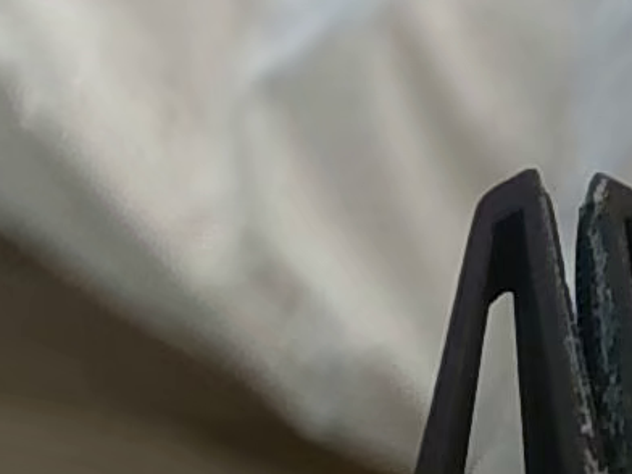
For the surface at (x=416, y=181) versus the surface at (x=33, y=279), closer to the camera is the surface at (x=416, y=181).
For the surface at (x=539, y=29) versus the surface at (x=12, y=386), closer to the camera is the surface at (x=539, y=29).
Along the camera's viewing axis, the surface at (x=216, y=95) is 0.432m out.
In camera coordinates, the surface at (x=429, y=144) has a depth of 0.415m.
